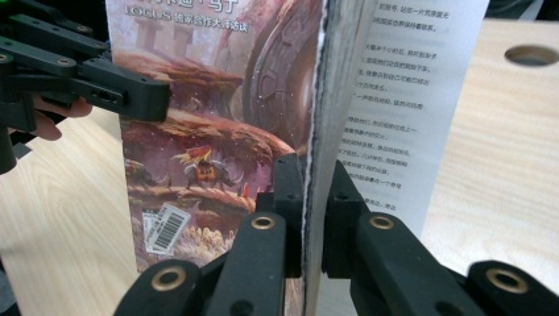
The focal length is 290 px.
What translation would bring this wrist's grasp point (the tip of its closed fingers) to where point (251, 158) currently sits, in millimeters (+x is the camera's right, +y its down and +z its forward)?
(-24, -6, 41)

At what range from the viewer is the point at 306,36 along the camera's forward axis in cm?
12.9

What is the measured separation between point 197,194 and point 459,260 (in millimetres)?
182

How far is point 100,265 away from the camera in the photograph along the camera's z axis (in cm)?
25.6

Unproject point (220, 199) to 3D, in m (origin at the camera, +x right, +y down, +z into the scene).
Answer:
(-0.034, 0.024, 0.167)

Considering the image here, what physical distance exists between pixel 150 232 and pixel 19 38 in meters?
0.131

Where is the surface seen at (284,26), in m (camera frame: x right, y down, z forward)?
(0.002, -0.059, 0.130)

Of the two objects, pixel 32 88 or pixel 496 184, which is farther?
pixel 496 184

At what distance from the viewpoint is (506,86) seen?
300mm

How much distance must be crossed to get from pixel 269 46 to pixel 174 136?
0.234ft

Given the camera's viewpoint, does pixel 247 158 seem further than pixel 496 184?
No

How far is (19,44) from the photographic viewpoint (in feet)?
0.445

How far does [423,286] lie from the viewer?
1.91 inches

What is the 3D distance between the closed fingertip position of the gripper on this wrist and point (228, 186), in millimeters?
64

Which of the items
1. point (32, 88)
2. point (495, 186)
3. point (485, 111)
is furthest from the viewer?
point (485, 111)

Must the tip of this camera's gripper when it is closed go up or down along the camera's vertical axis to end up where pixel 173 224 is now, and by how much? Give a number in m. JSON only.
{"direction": "down", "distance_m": 0.036}

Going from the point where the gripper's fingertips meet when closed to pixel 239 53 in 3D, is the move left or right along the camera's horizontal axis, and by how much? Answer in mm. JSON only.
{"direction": "left", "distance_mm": 28}

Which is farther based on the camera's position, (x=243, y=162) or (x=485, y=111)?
(x=485, y=111)

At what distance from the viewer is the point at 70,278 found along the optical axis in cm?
25.4

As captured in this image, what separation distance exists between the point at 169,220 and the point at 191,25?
11.6cm

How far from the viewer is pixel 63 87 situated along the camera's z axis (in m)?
0.136

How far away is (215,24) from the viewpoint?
13.3 cm

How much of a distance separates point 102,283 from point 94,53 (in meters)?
0.194

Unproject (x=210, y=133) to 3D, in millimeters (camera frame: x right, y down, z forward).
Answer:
(-37, -13, 156)

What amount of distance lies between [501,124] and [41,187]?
51.4cm

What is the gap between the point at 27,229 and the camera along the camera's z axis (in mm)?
307

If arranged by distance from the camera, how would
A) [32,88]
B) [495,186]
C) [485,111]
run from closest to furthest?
[32,88], [495,186], [485,111]
